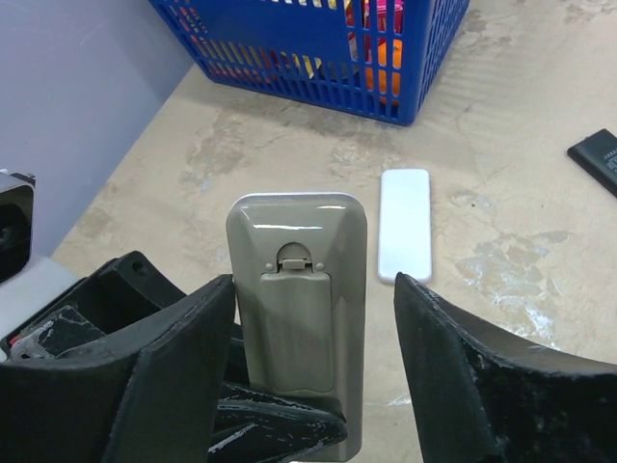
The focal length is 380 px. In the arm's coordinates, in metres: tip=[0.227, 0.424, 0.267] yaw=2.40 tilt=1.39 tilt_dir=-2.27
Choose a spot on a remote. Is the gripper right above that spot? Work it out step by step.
Remote: pixel (297, 318)
Where the gripper would land: (312, 282)
Gap right in the picture ≈ -0.004 m
Gap up in the picture ≈ -0.017 m
Picture right, in the arm's axes = (cos(yaw), sin(yaw)) = (cos(2.40), sin(2.40)) = (-0.737, 0.675)
Picture up, in the arm's axes = (-sin(yaw), cos(yaw)) = (-0.675, -0.737)
Move = gap right × picture right + gap up × picture up = -0.004 × (-0.737, 0.675) + (-0.017) × (-0.675, -0.737) = (0.014, 0.010) m
Goal = tip + move = (0.227, 0.424) + (0.014, 0.010) = (0.241, 0.434) m
Length of the move = √(0.014² + 0.010²) = 0.017 m
Lined up (within 0.02 m)? 0.017 < 0.02, so yes
